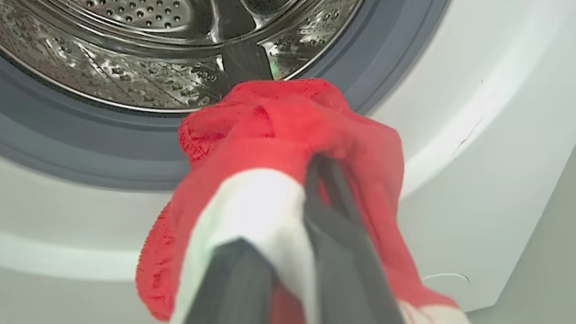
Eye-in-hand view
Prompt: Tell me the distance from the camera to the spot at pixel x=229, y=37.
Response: 0.677 m

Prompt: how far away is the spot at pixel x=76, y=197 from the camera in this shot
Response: 0.330 m

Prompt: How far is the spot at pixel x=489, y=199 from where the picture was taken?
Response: 0.402 m

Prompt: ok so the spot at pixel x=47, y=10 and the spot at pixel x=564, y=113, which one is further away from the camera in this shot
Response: the spot at pixel x=47, y=10

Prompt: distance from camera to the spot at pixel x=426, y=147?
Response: 0.359 m

